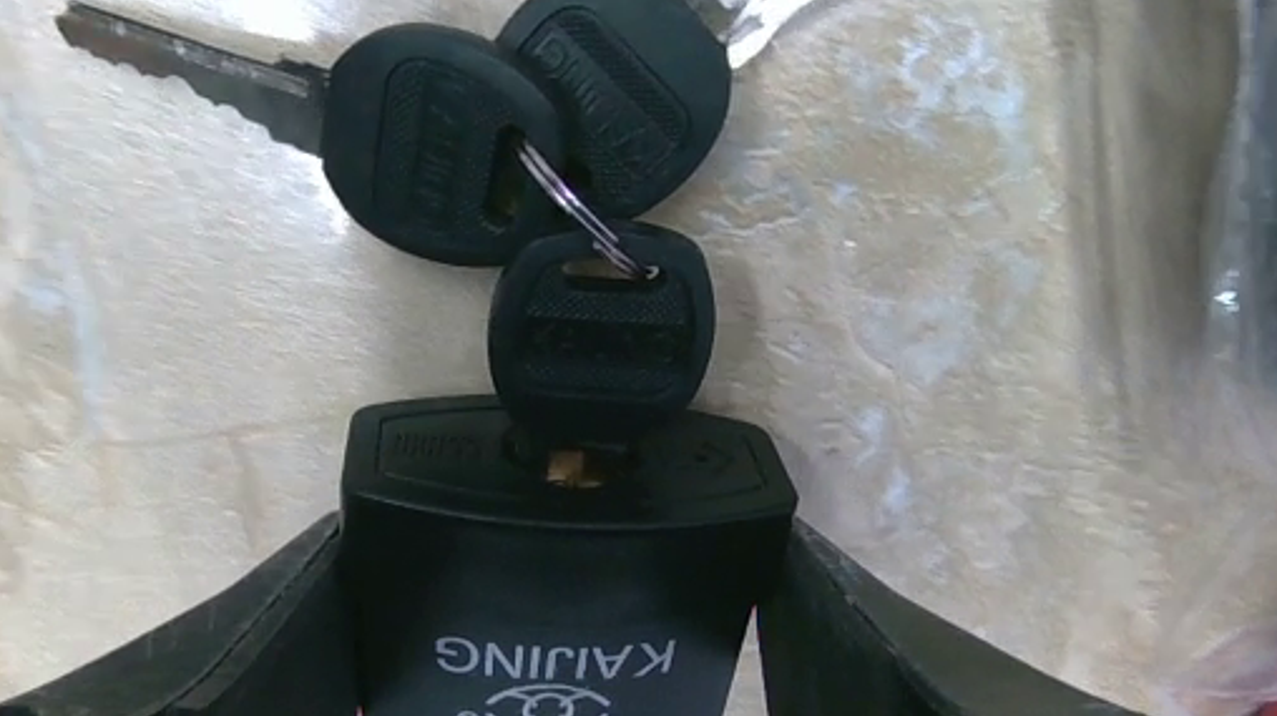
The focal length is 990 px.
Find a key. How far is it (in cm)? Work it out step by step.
Position in the image: (597, 355)
Opposite edges: (488, 335), (712, 335)
Size in the image = 712 - 488 = 224 px
Actual size ≈ 2.6 cm
Distance = focal length · actual size / size in the image = 990 · 2.6 / 224 = 11.5 cm
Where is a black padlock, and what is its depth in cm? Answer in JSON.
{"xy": [551, 601], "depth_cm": 12.2}
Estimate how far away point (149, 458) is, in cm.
14.7
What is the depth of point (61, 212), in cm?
12.9
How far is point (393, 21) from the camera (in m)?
0.12
